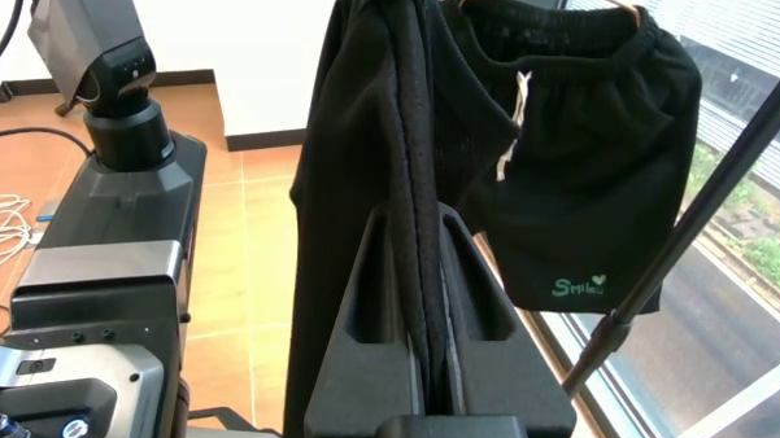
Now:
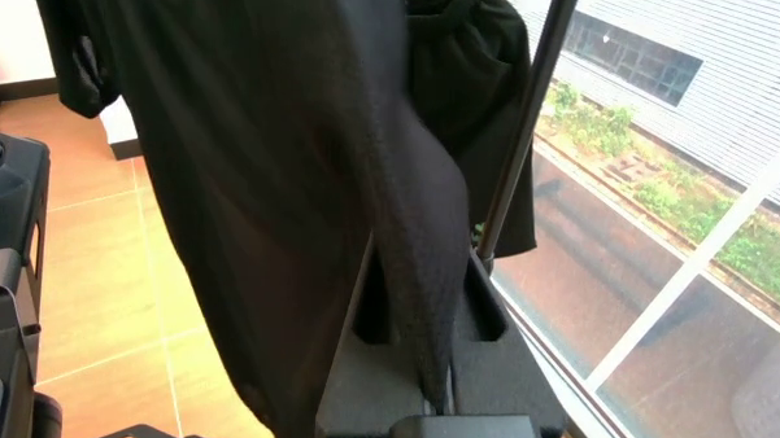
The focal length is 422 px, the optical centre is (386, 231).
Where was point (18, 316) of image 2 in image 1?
[177, 305]
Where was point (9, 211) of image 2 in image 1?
[175, 205]
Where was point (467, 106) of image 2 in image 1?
[615, 154]
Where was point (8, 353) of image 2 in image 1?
[167, 338]
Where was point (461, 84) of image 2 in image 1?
[613, 132]
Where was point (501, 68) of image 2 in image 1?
[663, 119]
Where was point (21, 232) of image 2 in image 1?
[184, 226]
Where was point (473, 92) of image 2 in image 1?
[624, 141]
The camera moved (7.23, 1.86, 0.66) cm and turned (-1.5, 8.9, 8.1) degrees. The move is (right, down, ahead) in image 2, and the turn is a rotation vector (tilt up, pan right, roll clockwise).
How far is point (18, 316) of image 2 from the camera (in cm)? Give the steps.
Same point in image 1: (177, 305)
Lens distortion: too large to triangulate
Depth ≈ 35.3 cm
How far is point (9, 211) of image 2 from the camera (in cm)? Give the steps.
Same point in image 1: (175, 205)
Lens distortion: too large to triangulate
Depth ≈ 40.6 cm
